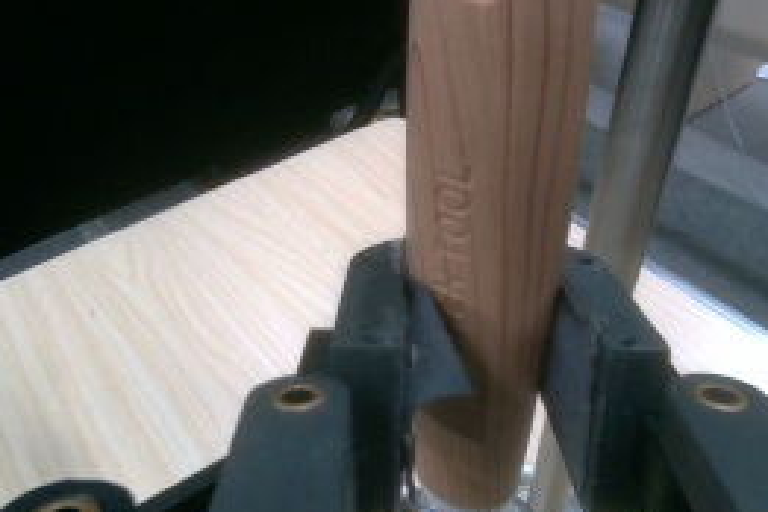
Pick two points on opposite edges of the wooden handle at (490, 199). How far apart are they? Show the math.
True size ~ 2.1 cm
Edges: (409, 194), (570, 205)
Apparent size = sqrt((570 - 409)**2 + (205 - 194)**2) = 161 px
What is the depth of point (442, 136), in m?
0.079
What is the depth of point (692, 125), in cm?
203.0
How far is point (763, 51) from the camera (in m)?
1.627
